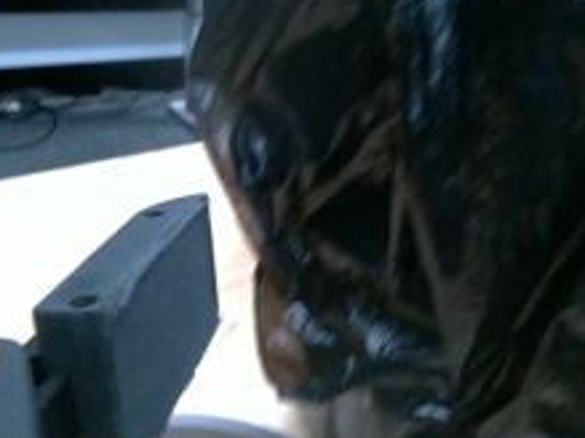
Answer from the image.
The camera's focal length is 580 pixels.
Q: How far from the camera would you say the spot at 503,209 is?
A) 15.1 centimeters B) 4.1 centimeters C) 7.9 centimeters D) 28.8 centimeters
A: A
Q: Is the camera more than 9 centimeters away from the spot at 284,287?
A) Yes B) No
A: A
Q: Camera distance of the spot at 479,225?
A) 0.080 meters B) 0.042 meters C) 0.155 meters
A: C
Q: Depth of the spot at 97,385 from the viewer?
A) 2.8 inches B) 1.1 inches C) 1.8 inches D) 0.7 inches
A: A
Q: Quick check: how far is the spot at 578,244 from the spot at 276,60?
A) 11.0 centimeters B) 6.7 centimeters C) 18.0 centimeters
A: A
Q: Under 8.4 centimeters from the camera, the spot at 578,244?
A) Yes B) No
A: B
